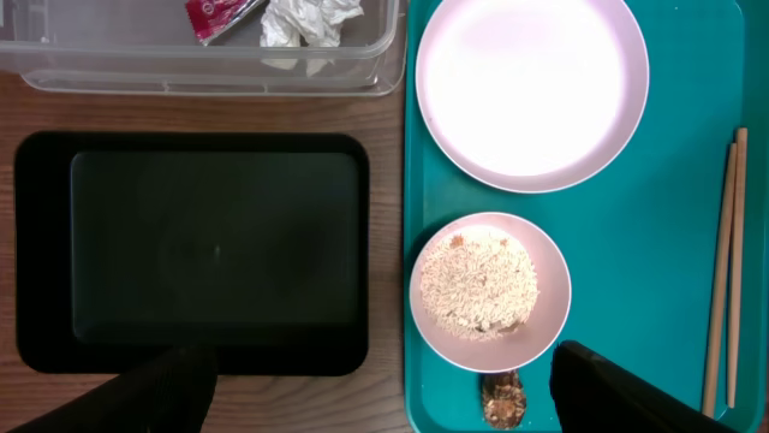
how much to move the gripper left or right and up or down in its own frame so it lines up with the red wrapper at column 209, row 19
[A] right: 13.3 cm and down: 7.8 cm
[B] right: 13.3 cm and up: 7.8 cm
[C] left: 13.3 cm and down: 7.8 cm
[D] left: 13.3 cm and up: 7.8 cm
D

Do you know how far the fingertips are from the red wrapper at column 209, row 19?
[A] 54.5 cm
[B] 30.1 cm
B

